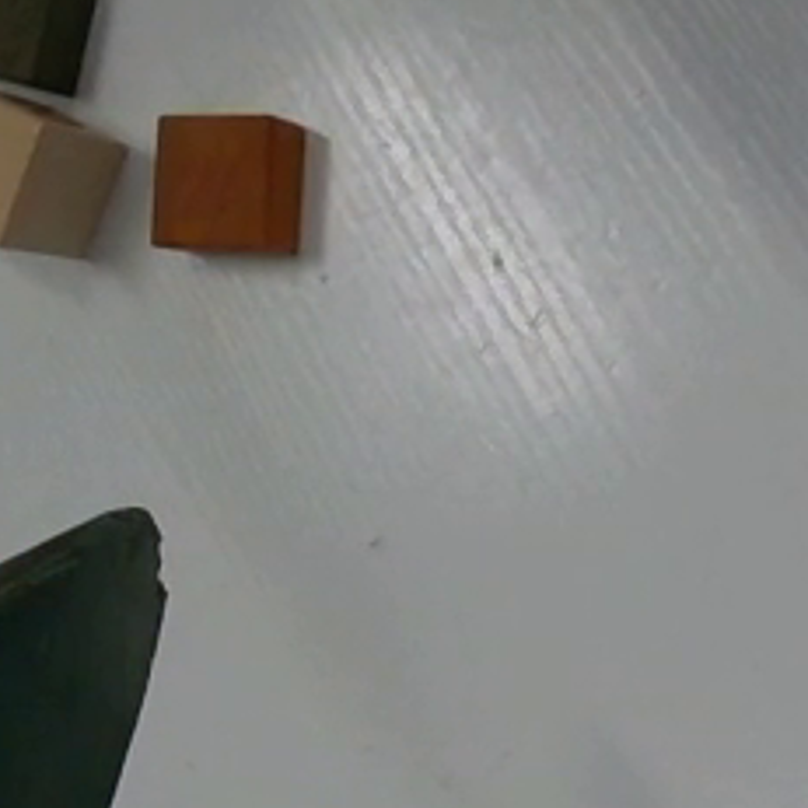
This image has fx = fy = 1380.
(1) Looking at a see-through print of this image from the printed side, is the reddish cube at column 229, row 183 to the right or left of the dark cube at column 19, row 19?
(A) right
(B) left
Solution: (A)
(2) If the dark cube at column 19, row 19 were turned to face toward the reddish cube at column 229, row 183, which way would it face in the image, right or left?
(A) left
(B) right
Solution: (B)
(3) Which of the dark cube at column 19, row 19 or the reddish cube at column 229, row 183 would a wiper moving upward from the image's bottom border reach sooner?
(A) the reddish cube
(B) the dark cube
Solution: (A)
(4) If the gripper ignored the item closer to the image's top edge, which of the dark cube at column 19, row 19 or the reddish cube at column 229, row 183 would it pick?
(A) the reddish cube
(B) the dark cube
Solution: (A)
